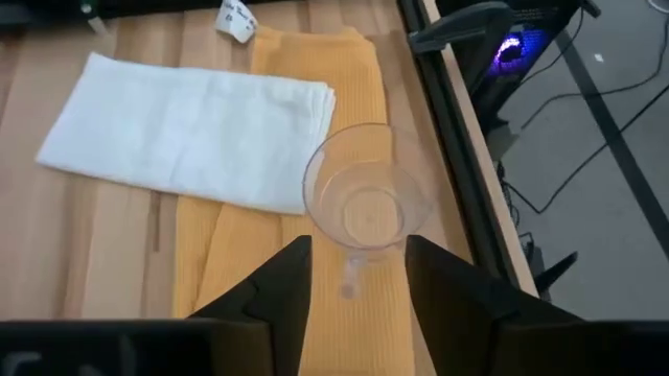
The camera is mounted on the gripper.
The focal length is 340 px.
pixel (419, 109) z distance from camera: 30.6 centimeters
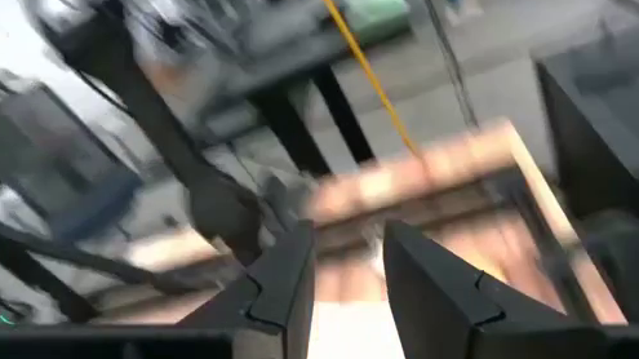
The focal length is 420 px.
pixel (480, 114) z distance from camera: 221.5 centimeters
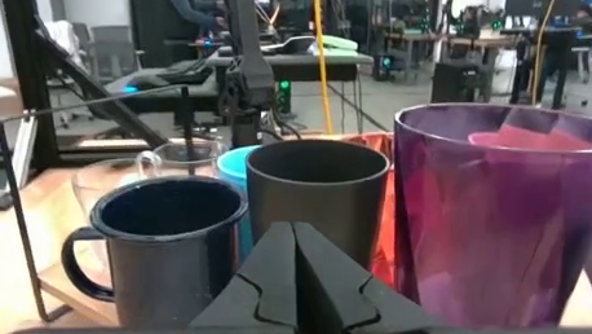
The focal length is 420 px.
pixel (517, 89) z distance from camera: 504.1 centimeters
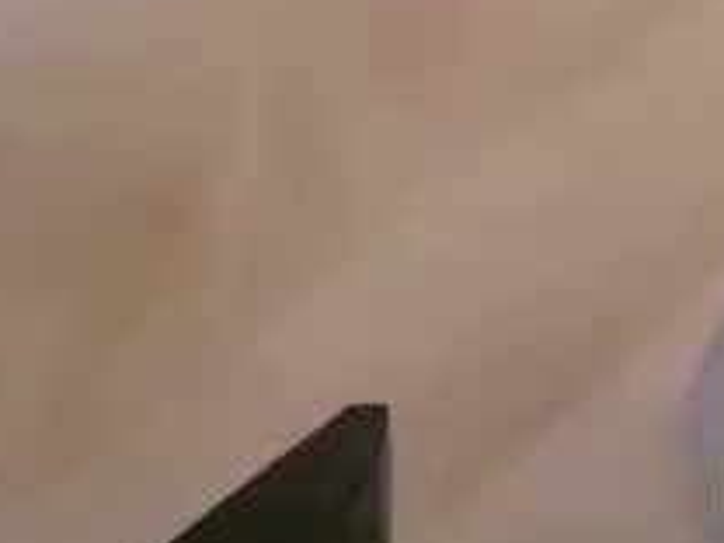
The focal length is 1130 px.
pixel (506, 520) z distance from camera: 18.9 centimeters
